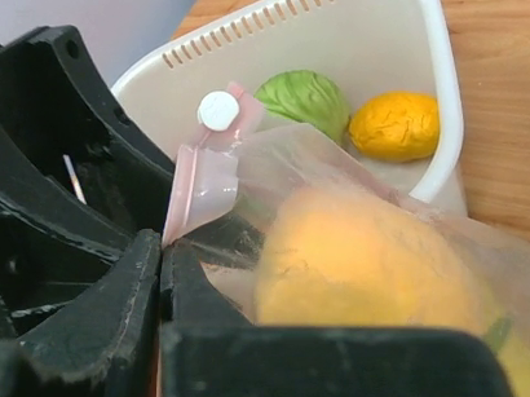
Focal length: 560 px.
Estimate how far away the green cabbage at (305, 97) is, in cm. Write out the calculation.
Real size ≈ 8.2 cm
Edges: (267, 81), (348, 117)
Apparent size = √((348 − 267)² + (117 − 81)²) = 89 px
Depth = focal length × real size / apparent size = 560 × 8.2 / 89 = 51.6 cm
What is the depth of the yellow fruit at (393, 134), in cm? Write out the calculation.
Real size ≈ 6.0 cm
Edges: (393, 92), (393, 160)
Apparent size = 160 − 92 = 68 px
Depth = focal length × real size / apparent size = 560 × 6.0 / 68 = 49.4 cm
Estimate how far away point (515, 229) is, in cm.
42.0
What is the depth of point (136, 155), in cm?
21.3
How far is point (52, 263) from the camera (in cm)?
18.8
